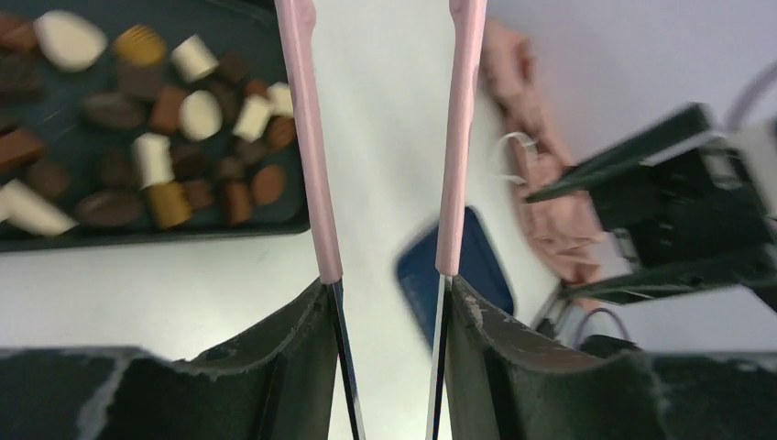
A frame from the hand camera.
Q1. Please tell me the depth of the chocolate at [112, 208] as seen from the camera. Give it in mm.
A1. ~261 millimeters

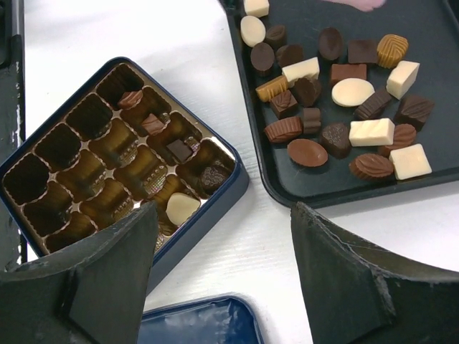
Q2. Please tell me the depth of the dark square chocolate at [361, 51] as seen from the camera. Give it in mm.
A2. ~306 millimeters

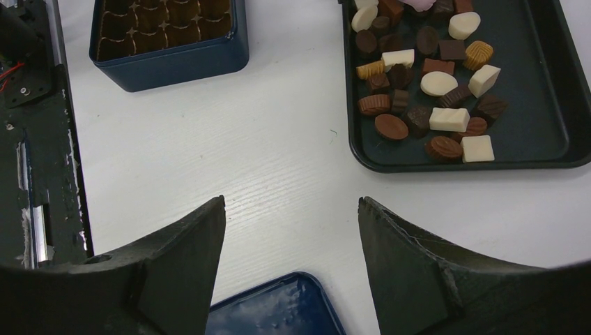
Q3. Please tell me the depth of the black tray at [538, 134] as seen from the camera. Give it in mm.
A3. ~315 millimeters

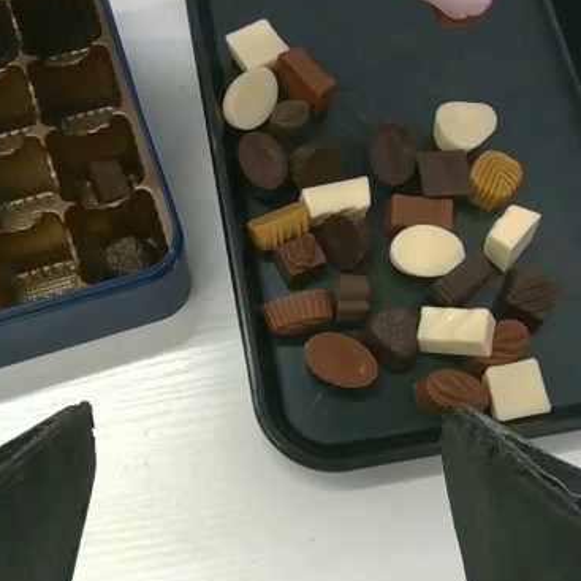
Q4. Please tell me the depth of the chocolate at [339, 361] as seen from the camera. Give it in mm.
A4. ~335 millimeters

